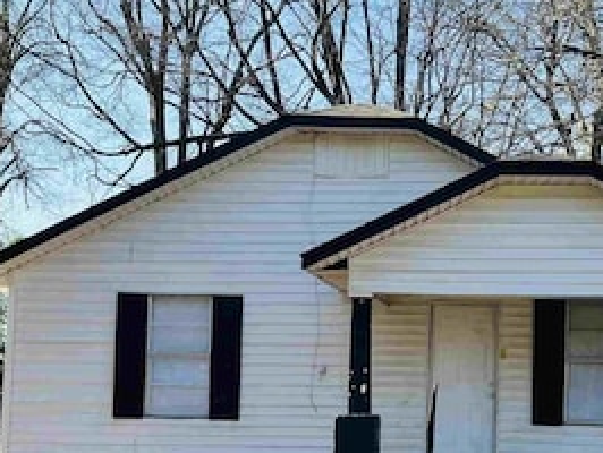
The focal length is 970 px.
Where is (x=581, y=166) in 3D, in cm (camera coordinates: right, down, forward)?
(299, -65, 1023)

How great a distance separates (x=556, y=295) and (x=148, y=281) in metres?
5.28

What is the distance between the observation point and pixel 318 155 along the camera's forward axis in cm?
1301

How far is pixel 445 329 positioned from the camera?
12520 millimetres

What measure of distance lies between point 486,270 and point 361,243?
140cm

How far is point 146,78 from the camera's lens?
84.3 ft

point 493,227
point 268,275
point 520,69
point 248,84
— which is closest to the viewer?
point 493,227

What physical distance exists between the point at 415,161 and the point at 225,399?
13.0 ft

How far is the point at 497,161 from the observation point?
35.1ft

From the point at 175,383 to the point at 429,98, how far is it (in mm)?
13965

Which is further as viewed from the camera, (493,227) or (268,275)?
(268,275)

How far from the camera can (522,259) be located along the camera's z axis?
10.4 m

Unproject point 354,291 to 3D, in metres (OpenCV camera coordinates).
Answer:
(0.59, 0.72, 10.72)

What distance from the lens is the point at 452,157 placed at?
12785mm

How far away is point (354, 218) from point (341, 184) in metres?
0.50

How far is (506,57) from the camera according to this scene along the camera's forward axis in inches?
757

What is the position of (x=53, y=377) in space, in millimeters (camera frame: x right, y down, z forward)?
(-3116, 1933, 12626)

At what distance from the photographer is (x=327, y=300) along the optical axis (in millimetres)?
12516

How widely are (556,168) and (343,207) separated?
3.35 metres

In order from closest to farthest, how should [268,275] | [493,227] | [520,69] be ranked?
[493,227], [268,275], [520,69]

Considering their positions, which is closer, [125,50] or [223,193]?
[223,193]

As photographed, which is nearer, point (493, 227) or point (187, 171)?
point (493, 227)

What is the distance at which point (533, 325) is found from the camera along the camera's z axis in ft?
39.4
